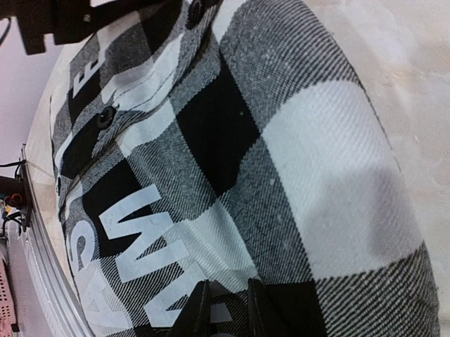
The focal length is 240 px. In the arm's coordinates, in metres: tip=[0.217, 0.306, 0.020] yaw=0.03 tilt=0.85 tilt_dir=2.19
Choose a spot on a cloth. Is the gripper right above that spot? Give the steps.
Cloth: pixel (222, 152)
Where the gripper would land: (228, 291)
Offset right in the picture ≈ 0.007 m (measured parallel to the ground, though from here the point appears left of the landing spot)
Offset up in the picture ≈ 0.057 m
Picture right, in the arm's axes = (cos(yaw), sin(yaw)) = (cos(0.03), sin(0.03)) = (1.000, 0.030)
Picture up, in the arm's axes = (-sin(yaw), cos(yaw)) = (-0.030, 1.000)
Move = offset right × picture right + offset up × picture up = 0.007 × (1.000, 0.030) + 0.057 × (-0.030, 1.000) = (0.005, 0.057) m
New position = tip + move = (0.217, 0.306) + (0.005, 0.057) = (0.222, 0.363) m
Distance to move = √(0.005² + 0.057²) = 0.057 m
Lined up (within 0.02 m)? 0.057 ≥ 0.02, so no
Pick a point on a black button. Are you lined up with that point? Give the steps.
Black button: pixel (105, 117)
Where the gripper would land: (228, 291)
Offset right in the picture ≈ -0.067 m
Offset up in the picture ≈ 0.090 m
Picture right, in the arm's axes = (cos(yaw), sin(yaw)) = (cos(0.03), sin(0.03)) = (1.000, 0.030)
Picture up, in the arm's axes = (-sin(yaw), cos(yaw)) = (-0.030, 1.000)
Move = offset right × picture right + offset up × picture up = -0.067 × (1.000, 0.030) + 0.090 × (-0.030, 1.000) = (-0.070, 0.088) m
New position = tip + move = (0.217, 0.306) + (-0.070, 0.088) = (0.147, 0.394) m
Distance to move = √((-0.070)² + 0.088²) = 0.112 m
Lined up (within 0.02 m)? 0.112 ≥ 0.02, so no
